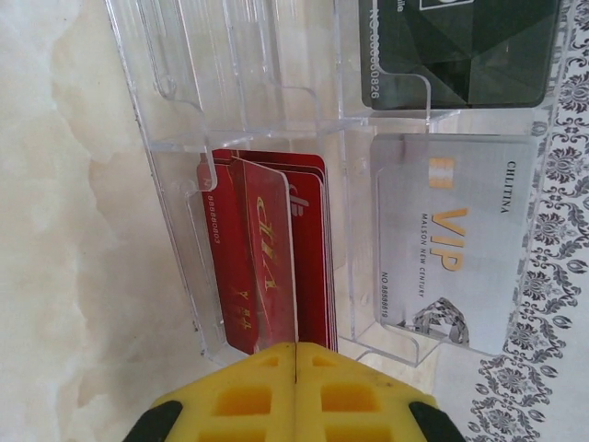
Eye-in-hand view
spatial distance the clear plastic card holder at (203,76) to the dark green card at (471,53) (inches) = 4
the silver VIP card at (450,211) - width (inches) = 2
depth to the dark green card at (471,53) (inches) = 4
